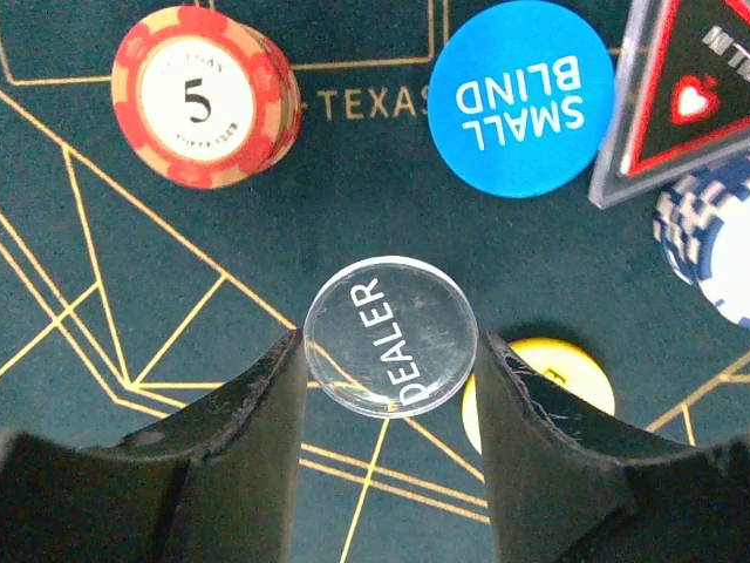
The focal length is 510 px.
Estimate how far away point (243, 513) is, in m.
0.068
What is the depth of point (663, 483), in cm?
4.3
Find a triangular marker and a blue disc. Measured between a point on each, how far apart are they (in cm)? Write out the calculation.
Triangular marker: pixel (733, 76), depth ≈ 12.6 cm
Blue disc: pixel (522, 76), depth ≈ 13.2 cm
Offset in the image plane ≈ 5.2 cm
Depth offset = 13.2 − 12.6 = 0.6 cm
Straight-line distance = √(offset in the image plane² + depth offset²) = √(5.2² + 0.6²) = 5.2 cm
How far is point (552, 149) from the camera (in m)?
0.138
